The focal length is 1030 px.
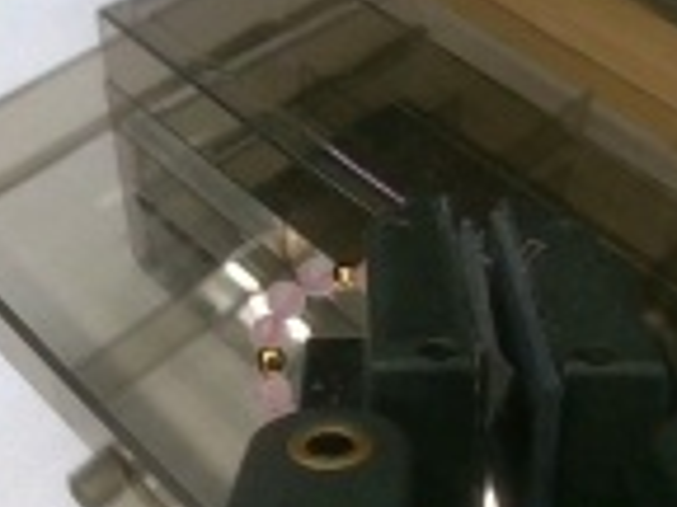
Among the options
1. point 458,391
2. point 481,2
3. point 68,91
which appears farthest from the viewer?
point 481,2

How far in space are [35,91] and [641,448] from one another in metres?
0.222

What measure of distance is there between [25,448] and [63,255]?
2.97 inches

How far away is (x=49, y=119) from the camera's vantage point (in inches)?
10.73

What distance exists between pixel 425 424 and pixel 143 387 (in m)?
0.250

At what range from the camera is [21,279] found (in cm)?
34.6

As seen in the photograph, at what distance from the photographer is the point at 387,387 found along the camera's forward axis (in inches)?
3.08

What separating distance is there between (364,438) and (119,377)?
0.259 meters

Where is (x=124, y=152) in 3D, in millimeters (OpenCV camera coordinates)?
(-62, -30, 301)

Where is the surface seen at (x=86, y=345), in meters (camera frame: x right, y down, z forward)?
(-0.079, 0.029, 0.328)

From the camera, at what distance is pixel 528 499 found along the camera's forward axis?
80 mm

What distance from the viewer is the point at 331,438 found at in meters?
0.074

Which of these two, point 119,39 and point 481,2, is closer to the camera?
point 119,39

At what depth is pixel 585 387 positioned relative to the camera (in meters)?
0.076

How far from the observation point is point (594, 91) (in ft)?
1.098

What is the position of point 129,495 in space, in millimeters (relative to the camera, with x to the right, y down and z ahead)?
(-41, 47, 202)

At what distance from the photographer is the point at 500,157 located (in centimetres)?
33.0

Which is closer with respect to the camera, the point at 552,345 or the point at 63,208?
the point at 552,345

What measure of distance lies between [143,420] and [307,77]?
12.4 cm

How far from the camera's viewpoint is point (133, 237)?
1.101 feet

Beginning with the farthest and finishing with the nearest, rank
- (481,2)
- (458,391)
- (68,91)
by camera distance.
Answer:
(481,2) → (68,91) → (458,391)

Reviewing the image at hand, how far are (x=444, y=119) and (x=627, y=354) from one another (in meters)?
0.270
